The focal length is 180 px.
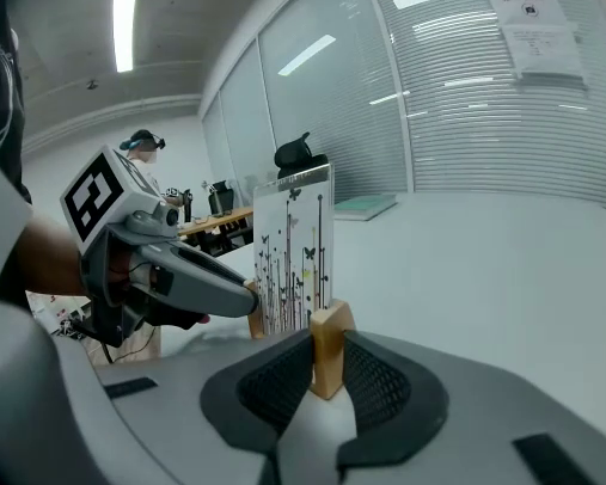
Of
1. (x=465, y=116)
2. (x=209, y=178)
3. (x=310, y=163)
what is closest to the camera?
(x=465, y=116)

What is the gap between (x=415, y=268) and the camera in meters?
0.226

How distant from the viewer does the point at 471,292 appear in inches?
5.83

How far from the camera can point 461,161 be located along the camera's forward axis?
0.552 meters

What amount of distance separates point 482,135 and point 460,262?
2.335 ft

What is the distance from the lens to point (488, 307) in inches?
4.74

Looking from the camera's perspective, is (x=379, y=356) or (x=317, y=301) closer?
(x=379, y=356)

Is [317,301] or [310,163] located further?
[310,163]

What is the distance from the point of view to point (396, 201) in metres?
0.650

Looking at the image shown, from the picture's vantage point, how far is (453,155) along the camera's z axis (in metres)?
0.572

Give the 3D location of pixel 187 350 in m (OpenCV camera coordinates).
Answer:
(-0.142, 0.126, 0.183)

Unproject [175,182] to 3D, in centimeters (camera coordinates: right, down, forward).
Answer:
(-225.2, -103.4, 281.2)

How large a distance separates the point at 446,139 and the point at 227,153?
8.176 feet

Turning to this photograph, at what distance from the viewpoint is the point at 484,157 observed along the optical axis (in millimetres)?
469

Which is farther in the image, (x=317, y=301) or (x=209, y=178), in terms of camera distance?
(x=209, y=178)

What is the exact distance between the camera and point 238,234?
1174 millimetres

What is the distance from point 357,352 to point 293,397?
0.044 metres

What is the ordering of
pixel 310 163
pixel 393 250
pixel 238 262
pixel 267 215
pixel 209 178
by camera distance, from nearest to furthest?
1. pixel 267 215
2. pixel 393 250
3. pixel 238 262
4. pixel 310 163
5. pixel 209 178

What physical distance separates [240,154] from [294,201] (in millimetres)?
2260

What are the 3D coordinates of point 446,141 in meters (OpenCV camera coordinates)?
(0.607, -0.451, 0.573)

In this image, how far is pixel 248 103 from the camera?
1554 mm

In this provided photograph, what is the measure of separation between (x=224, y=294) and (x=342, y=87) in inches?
47.16

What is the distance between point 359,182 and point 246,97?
5.048 ft
